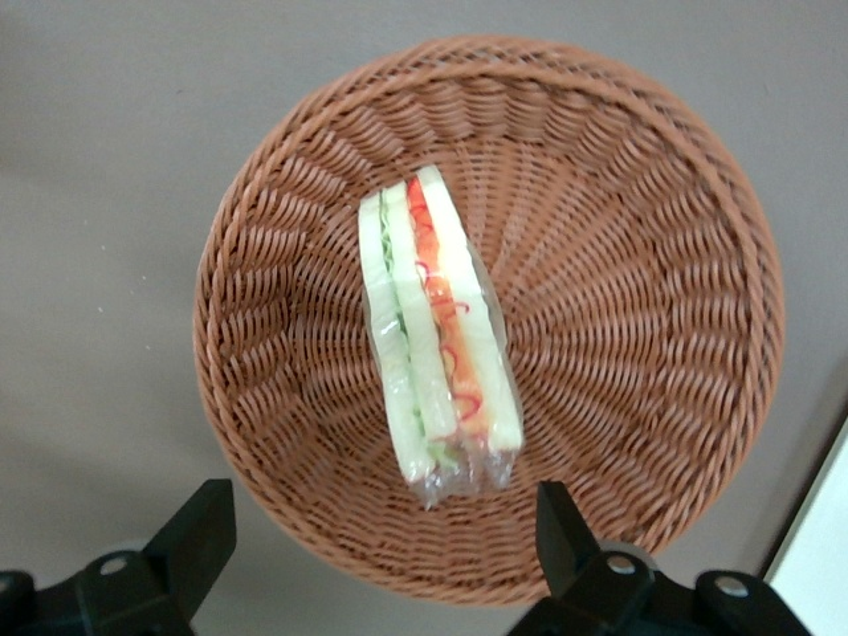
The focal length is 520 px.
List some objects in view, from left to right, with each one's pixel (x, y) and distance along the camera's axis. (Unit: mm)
wrapped sandwich: [436, 330], 203 mm
brown wicker basket: [634, 265], 282 mm

